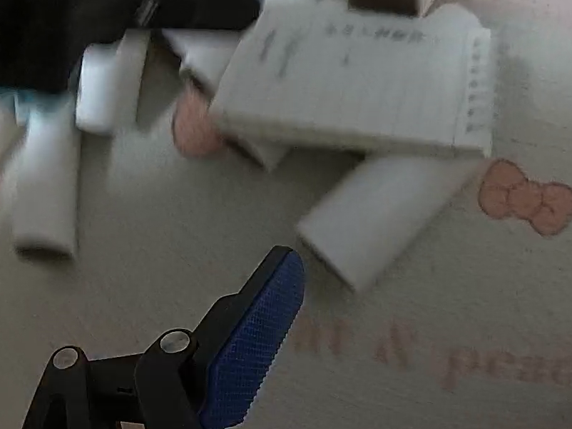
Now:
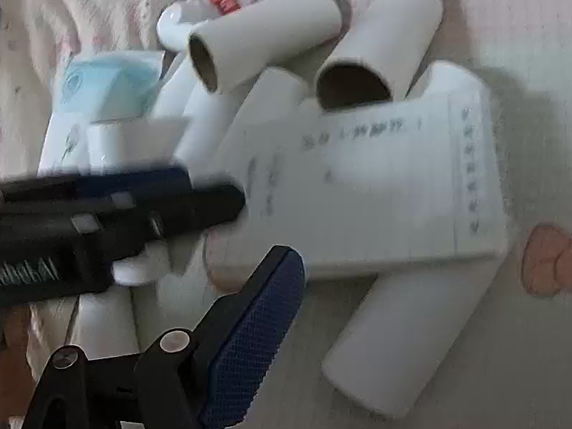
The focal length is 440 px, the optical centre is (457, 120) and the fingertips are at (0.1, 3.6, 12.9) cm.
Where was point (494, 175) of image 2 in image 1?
[491, 94]
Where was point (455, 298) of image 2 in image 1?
[425, 197]
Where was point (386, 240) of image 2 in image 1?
[391, 122]
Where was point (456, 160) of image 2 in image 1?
[462, 75]
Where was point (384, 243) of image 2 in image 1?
[388, 124]
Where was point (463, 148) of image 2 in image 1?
[470, 68]
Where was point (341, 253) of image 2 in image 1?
[346, 123]
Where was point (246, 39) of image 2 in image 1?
out of view
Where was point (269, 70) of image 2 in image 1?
out of view
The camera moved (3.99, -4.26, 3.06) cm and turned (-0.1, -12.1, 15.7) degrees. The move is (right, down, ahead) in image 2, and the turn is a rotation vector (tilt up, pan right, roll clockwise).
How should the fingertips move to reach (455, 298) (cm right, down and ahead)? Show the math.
In image 1: (425, 197)
Lens distortion: too large to triangulate
Depth ≈ 17.3 cm
Right of the camera ≈ -0.1 cm
Down from the camera ≈ 7.4 cm
Offset = (right, down, depth) - fingertips = (-0.1, 7.4, 17.3) - (0.1, 3.6, 12.9) = (-0.2, 3.8, 4.4) cm
Between the fingers? no
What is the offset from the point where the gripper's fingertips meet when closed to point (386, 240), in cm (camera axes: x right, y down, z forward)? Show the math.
In image 1: (391, 122)
Lens distortion: small
Without the rotation = (391, 122) rotated by (0.1, 12.1, -15.7) degrees = (486, 126)
Parallax in y = 126 - 240 = -114 px
Pixels from centre = 126 - 120 = 6 px
Depth = (focal length · move down - pixels from centre · move ahead) / parallax = (440 · (-4.26) - 6 · 3.06) / (-114) = (-1874.4 - 18.36) / (-114) = -1892.76 / (-114) = 16.6 cm
Right of the camera ≈ -2.8 cm
Down from the camera ≈ 4.7 cm
Offset = (right, down, depth) - fingertips = (-2.8, 4.7, 16.6) - (0.1, 3.6, 12.9) = (-2.9, 1.1, 3.7) cm
Between the fingers? no
